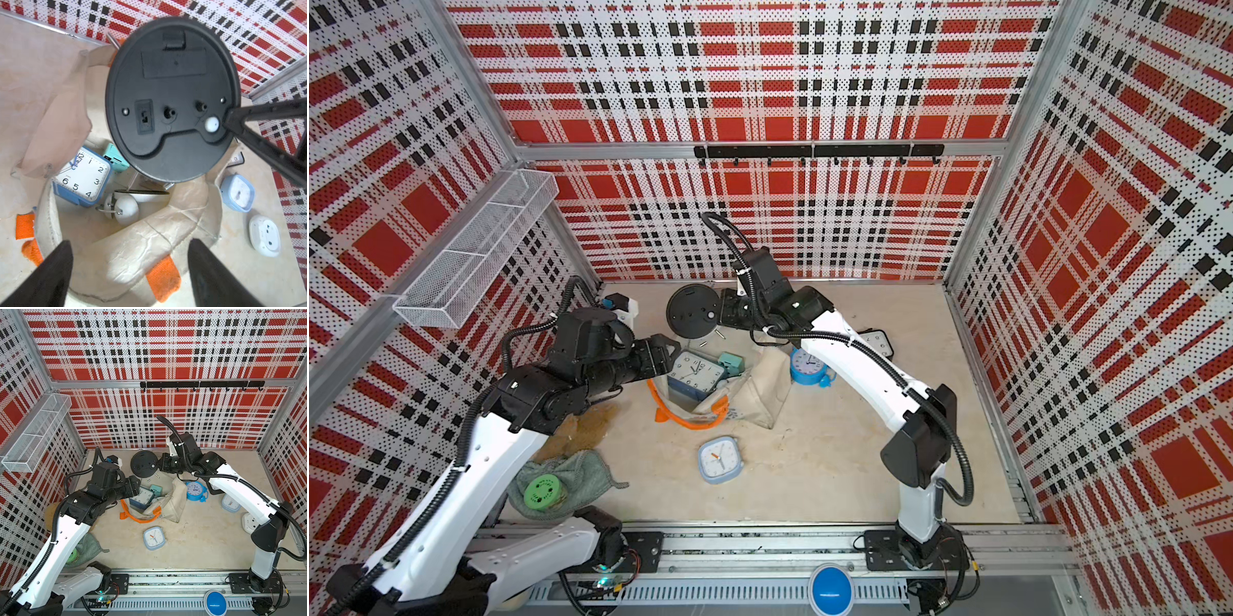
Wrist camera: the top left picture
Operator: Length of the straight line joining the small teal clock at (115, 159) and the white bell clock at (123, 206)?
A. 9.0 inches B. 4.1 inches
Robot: B.
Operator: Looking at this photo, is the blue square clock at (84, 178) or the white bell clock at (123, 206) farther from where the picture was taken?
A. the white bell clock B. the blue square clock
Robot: B.
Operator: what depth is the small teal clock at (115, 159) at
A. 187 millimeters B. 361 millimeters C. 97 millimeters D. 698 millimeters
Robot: B.
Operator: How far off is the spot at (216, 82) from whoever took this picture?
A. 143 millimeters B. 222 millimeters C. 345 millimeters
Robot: A.
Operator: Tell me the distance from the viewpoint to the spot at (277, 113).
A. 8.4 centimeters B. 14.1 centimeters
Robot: B.
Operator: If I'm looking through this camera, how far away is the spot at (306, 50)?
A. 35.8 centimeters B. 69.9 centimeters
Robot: B.
